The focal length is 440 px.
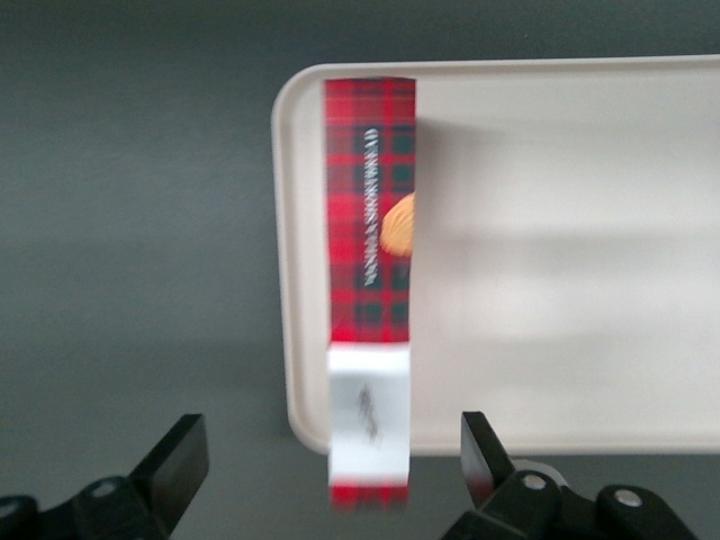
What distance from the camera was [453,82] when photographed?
0.28 metres

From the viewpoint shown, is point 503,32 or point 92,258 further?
point 92,258

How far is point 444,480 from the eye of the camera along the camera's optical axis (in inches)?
13.20

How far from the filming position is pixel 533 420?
0.32 meters

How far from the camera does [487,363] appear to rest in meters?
0.31

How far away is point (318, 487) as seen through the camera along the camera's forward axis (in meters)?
0.34

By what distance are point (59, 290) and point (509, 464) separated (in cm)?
33.0

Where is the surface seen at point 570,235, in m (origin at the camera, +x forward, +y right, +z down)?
(0.295, 0.141, -0.027)

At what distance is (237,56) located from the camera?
0.28 meters

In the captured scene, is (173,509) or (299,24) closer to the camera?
(173,509)

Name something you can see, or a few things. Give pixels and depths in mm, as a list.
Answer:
- red cookie box [369,280]: 201 mm
- tray [585,259]: 298 mm

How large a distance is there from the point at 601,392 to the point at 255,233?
0.893ft

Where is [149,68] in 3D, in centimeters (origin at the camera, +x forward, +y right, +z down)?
(28.4, -14.0, -13.6)

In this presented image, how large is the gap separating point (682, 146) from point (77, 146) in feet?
1.32

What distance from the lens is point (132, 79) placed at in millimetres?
285

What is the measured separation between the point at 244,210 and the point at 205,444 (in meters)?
0.19

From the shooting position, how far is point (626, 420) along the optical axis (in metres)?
0.32

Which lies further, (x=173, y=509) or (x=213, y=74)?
(x=213, y=74)
